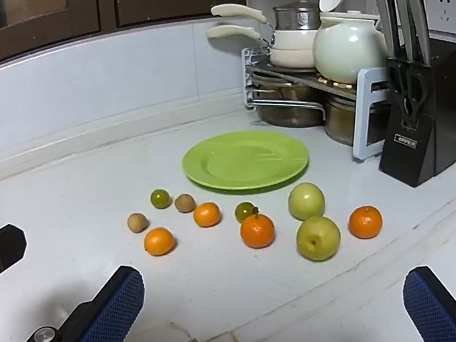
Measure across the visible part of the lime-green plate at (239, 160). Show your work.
True size: about 22.1 cm
Edge pixels: (182, 165), (308, 156)
Size in the image = sqrt((308 - 182)^2 + (165 - 156)^2) = 126 px
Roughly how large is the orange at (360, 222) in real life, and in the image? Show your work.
True size: about 4.2 cm
Edge pixels: (348, 222), (382, 222)
Size in the image = 382 - 348 = 34 px
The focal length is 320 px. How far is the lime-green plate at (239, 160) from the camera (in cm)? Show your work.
Distance = focal length * true size / size in the image = 320 * 22.1 / 126 = 56.1 cm
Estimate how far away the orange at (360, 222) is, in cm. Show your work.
Distance = focal length * true size / size in the image = 320 * 4.2 / 34 = 39.5 cm
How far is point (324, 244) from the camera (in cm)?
33.3
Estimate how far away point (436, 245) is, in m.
0.361
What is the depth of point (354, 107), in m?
0.576
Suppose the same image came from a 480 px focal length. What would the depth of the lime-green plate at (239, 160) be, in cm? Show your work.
Distance = focal length * true size / size in the image = 480 * 22.1 / 126 = 84.2 cm
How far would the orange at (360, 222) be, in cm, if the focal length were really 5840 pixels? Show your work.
Distance = focal length * true size / size in the image = 5840 * 4.2 / 34 = 721.4 cm
